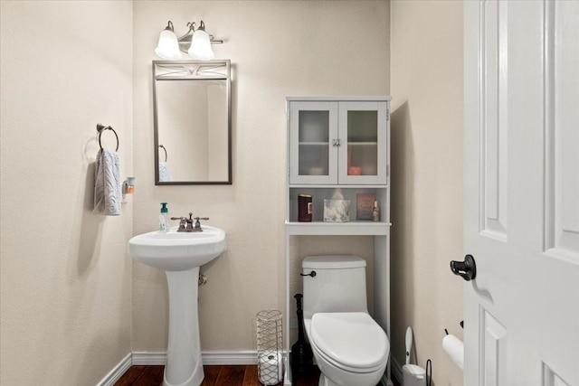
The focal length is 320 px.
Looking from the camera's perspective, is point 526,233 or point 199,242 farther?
point 199,242

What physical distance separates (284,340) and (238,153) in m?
1.32

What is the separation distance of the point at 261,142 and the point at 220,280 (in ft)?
3.27

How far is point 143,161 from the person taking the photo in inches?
85.9

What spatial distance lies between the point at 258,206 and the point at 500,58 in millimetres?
1692

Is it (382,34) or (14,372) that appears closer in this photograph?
(14,372)

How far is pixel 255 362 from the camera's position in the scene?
84.7 inches

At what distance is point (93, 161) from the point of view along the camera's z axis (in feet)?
5.81

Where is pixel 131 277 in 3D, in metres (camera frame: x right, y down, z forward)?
(-1.09, 0.59, 2.17)

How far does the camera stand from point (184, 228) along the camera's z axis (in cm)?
203

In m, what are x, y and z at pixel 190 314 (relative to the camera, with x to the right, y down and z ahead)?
(-0.60, 0.73, 1.90)

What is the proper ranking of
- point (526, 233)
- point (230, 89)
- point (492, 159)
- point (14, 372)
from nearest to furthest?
point (526, 233)
point (492, 159)
point (14, 372)
point (230, 89)

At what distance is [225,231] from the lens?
2.17 metres

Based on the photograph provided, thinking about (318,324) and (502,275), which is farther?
(318,324)

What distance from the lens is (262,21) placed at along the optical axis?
217 centimetres

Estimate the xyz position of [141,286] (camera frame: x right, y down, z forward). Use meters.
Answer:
(-1.02, 0.64, 2.17)

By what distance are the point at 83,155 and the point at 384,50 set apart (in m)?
1.98

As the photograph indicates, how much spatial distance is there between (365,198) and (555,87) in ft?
5.22

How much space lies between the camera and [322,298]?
6.40ft

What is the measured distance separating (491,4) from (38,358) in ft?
6.74

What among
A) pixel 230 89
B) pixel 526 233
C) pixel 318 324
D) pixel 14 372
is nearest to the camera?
pixel 526 233

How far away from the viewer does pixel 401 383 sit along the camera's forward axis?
1.88 m

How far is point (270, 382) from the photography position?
1.92m
